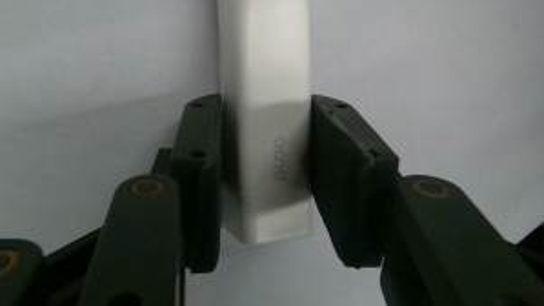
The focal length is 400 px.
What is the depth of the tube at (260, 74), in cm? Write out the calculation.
True span ~ 2.1 cm
Edge pixels: (219, 75), (310, 74)
Apparent span = sqrt((310 - 219)**2 + (75 - 74)**2) = 91 px
Distance from the camera = focal length * true span / apparent span = 400 * 2.1 / 91 = 9.2 cm
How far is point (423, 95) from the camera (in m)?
0.148
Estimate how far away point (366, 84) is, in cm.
13.5
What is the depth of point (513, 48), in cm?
17.2
